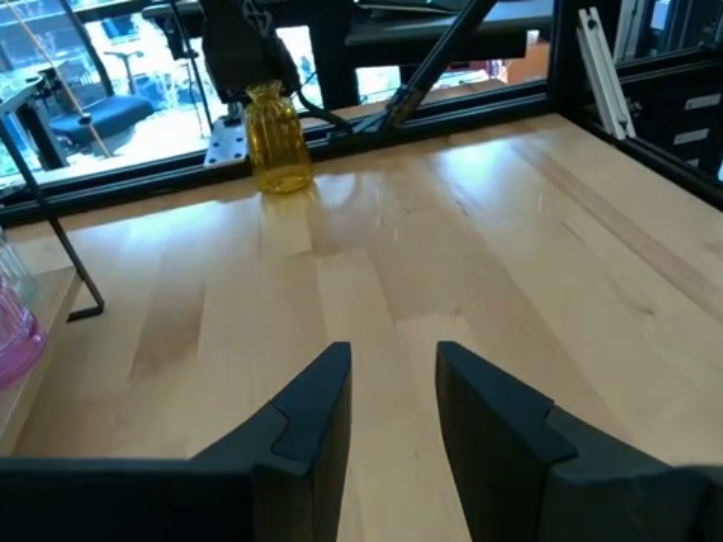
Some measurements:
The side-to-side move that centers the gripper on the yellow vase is 3.3 in left.
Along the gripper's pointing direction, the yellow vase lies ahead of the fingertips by 16.3 in.
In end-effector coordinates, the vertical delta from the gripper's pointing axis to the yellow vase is 1.1 in up.
